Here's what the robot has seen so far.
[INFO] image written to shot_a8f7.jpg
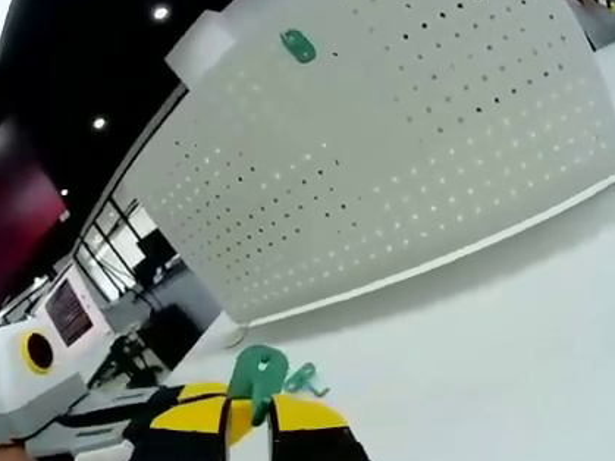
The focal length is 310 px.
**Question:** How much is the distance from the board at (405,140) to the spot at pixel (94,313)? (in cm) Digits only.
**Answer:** 80.1

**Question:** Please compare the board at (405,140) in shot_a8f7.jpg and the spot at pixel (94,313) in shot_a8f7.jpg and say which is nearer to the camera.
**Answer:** board at (405,140) in shot_a8f7.jpg

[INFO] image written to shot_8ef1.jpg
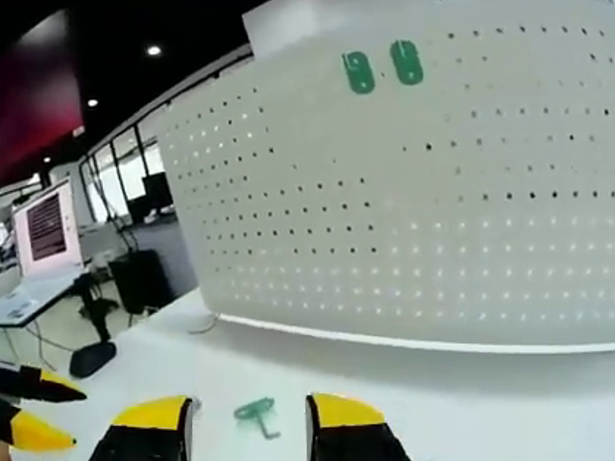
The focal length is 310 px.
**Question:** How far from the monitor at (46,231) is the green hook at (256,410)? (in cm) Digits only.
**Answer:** 75.1

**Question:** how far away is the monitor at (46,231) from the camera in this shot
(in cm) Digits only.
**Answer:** 61.3

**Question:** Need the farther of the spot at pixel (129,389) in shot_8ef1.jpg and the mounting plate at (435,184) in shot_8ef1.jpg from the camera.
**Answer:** spot at pixel (129,389) in shot_8ef1.jpg

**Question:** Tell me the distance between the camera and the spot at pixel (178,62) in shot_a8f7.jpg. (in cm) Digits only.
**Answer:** 257.3

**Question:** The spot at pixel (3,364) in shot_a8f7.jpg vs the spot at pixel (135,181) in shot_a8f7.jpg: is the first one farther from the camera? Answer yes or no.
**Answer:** No.

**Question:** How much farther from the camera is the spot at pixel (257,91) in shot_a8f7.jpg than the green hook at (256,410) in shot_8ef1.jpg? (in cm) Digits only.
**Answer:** 7.2

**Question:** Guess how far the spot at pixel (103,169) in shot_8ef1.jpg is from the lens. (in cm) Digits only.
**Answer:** 475.7

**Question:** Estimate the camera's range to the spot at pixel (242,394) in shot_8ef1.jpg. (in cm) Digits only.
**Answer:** 32.1

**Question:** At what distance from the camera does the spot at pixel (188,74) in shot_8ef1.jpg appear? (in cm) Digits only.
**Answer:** 386.7

